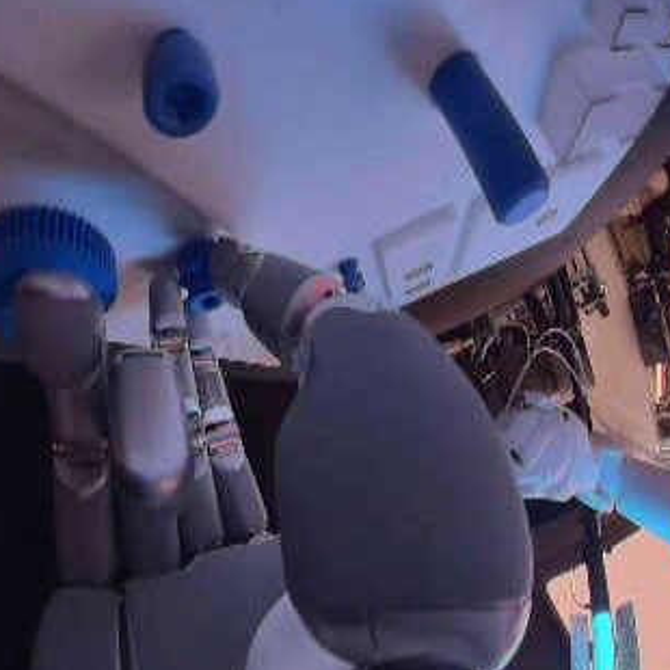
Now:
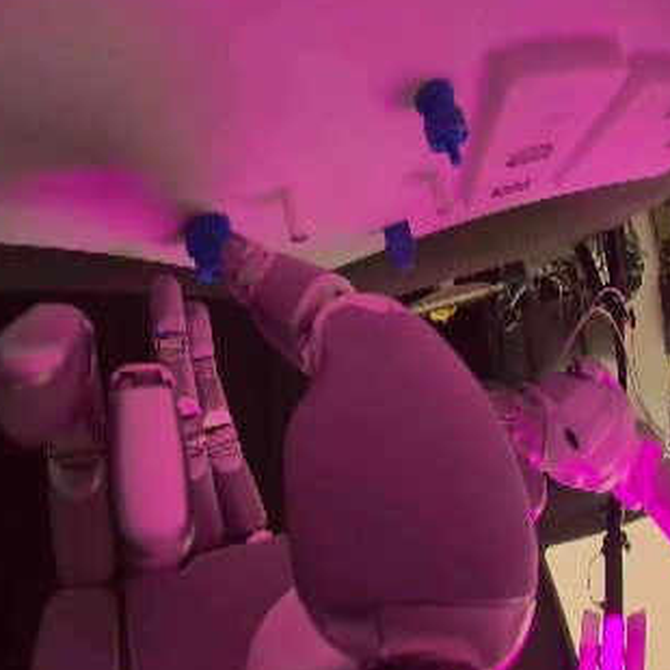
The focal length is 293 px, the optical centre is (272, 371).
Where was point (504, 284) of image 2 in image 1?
[472, 340]
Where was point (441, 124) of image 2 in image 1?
[349, 281]
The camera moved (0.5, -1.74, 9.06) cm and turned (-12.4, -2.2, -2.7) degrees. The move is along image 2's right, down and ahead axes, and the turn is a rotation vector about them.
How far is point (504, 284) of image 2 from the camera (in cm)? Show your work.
In image 1: (472, 340)
Lens distortion: too large to triangulate
Depth by eye: about 111.0 cm
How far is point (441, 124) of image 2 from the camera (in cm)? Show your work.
In image 1: (349, 281)
Lens distortion: too large to triangulate
Depth by eye: about 6.9 cm
